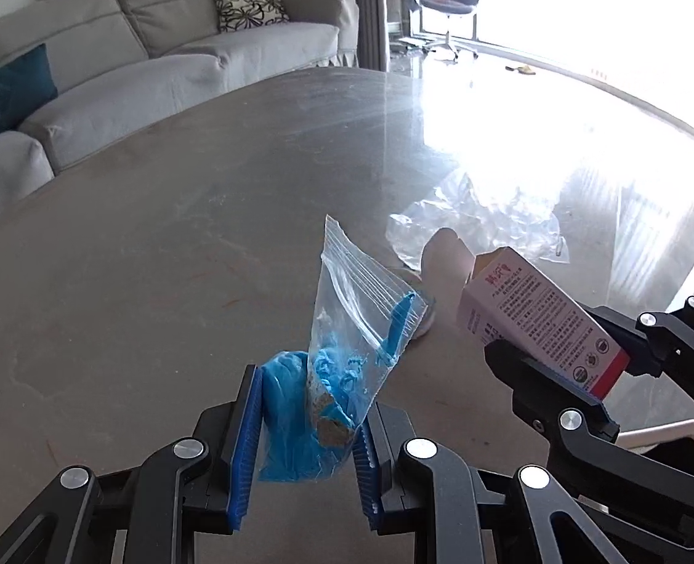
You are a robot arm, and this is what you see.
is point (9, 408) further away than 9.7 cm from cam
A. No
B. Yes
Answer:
B
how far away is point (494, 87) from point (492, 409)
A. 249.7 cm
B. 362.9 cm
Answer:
A
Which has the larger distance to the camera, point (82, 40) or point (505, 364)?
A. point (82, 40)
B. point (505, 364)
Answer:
A
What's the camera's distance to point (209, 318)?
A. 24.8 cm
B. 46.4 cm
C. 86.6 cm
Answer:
A
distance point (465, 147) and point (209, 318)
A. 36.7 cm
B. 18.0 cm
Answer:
A
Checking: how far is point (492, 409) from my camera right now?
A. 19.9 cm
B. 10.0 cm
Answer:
A
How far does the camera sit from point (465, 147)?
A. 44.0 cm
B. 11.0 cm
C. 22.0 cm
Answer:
A
